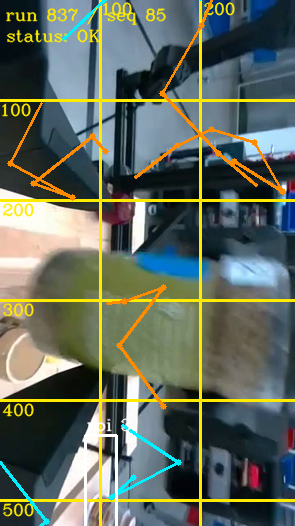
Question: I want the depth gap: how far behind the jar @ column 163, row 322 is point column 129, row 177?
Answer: 550 mm

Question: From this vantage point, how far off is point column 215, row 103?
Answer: 5122 mm

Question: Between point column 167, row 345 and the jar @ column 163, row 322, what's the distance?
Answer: 7 mm

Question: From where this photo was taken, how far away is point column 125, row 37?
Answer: 2121 mm

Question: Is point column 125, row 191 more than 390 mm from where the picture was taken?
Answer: yes

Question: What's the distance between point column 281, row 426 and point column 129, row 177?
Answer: 587 mm

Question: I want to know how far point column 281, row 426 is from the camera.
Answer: 122 mm

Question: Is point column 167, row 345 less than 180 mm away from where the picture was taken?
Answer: yes

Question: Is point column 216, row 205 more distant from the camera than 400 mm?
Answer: no

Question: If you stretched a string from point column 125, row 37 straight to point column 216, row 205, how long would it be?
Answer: 2633 mm

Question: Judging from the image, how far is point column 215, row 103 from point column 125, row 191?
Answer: 5538 mm

